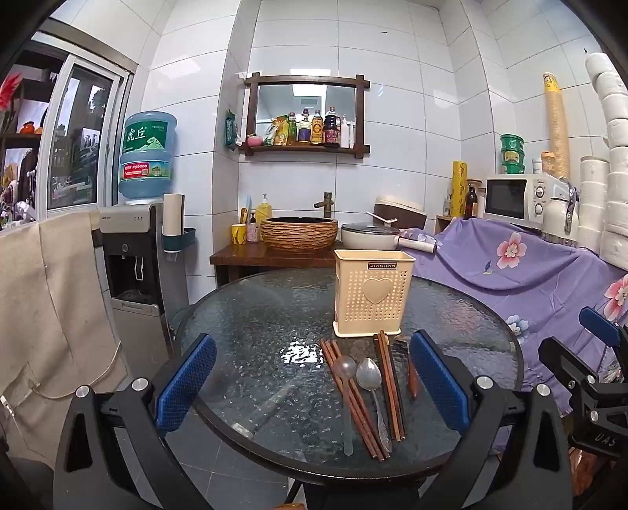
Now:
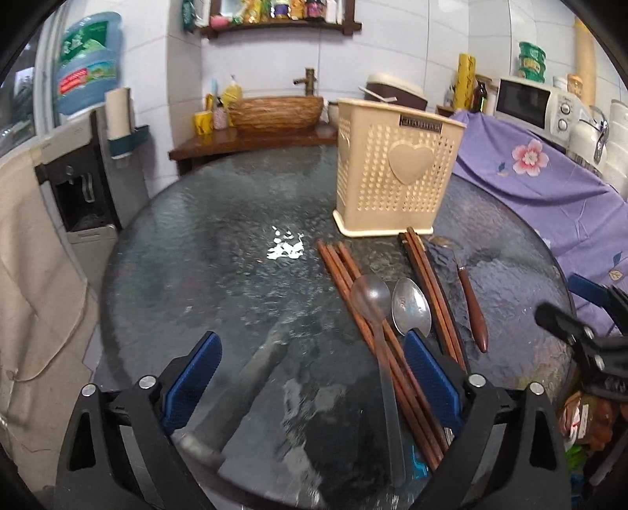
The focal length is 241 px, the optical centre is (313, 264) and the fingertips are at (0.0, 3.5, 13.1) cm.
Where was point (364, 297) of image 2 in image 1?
[341, 367]
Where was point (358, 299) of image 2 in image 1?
[338, 368]
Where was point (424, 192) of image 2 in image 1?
[389, 307]
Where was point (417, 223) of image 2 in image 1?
[386, 327]
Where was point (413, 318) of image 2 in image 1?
[368, 379]
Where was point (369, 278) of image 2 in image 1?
[345, 357]
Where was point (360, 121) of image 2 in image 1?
[344, 268]
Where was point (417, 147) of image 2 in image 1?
[380, 280]
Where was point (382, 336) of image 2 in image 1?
[348, 386]
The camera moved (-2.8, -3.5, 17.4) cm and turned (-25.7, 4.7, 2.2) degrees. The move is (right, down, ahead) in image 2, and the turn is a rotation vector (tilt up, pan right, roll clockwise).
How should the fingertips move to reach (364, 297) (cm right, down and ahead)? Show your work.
Same point in image 1: (341, 367)
Lens distortion: too large to triangulate
Depth by eye ≈ 18.9 cm
Right of the camera = (x - centre x) × depth / focal length = (364 - 313) × 18.9 / 241 = 4.0 cm
Down from the camera = (y - centre y) × depth / focal length = (297 - 264) × 18.9 / 241 = 2.6 cm
Offset = (right, down, depth) - fingertips = (4.0, 2.6, 18.9) - (0.0, 3.5, 13.1) = (4.0, -0.9, 5.8) cm
Is that point where the fingertips would close? no
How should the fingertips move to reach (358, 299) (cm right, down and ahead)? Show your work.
Same point in image 1: (338, 368)
Lens distortion: too large to triangulate
Depth by eye ≈ 19.0 cm
Right of the camera ≈ 3.7 cm
Down from the camera ≈ 2.8 cm
Offset = (right, down, depth) - fingertips = (3.7, 2.8, 19.0) - (0.0, 3.5, 13.1) = (3.7, -0.7, 5.9) cm
Is that point where the fingertips would close? no
